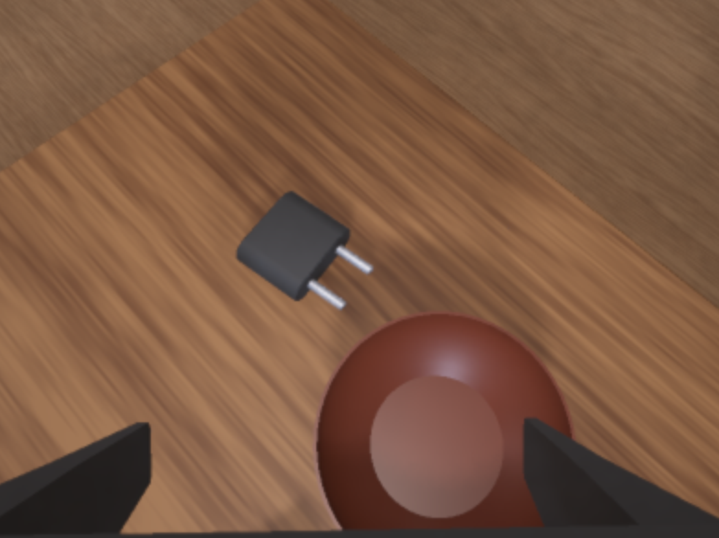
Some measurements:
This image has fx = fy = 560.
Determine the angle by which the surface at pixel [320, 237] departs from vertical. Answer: 90 degrees.
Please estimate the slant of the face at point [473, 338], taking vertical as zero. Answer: 35 degrees.
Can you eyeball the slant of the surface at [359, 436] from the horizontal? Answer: 39 degrees.
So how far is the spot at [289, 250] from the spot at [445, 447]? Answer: 3.8 in.
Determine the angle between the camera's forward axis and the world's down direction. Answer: 20 degrees.
